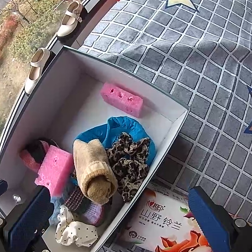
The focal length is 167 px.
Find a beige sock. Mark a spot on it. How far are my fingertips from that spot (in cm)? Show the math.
Where the fingertips would meet: at (119, 185), depth ≈ 12.9 cm
Beige sock: at (94, 170), depth ≈ 18.1 cm
Ahead = object depth - fingertip depth = 18.1 - 12.9 = 5.2 cm
Right of the fingertips ≈ -2.8 cm
Down from the fingertips ≈ -0.2 cm
Distance = √(ahead² + right² + down²) = √(5.2² + (-2.8)² + (-0.2)²) = 5.9 cm
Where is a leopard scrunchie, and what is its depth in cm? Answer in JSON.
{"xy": [130, 162], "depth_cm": 20.2}
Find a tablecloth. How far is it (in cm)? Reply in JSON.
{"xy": [225, 67], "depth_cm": 26.7}
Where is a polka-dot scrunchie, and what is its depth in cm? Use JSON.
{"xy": [75, 232], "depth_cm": 21.4}
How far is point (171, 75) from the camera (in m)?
0.282
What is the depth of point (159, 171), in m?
0.273
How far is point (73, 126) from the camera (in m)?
0.297
